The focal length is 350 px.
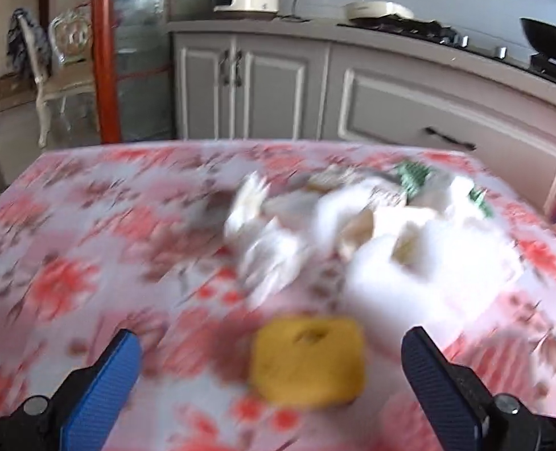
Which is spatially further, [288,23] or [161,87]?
[161,87]

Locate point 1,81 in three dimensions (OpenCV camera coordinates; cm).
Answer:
(-387.8, -210.3, 351.0)

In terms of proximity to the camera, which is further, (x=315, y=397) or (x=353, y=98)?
(x=353, y=98)

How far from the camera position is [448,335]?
0.761 feet

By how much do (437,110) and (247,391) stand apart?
29.96 inches

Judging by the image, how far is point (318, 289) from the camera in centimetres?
28.7

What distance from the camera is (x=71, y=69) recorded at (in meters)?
2.573

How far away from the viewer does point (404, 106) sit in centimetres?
79.1

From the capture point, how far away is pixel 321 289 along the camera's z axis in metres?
0.286

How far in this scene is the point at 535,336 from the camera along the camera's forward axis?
0.244 meters

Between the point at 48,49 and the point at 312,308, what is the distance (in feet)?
9.608

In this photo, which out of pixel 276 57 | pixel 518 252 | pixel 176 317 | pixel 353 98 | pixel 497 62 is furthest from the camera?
pixel 276 57

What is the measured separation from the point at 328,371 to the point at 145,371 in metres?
0.120

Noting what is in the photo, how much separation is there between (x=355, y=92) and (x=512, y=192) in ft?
1.666

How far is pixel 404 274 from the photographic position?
0.252 metres

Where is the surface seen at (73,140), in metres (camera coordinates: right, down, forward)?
(-1.633, -0.700, 2.417)

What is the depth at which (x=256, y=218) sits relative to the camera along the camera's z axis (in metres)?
0.302
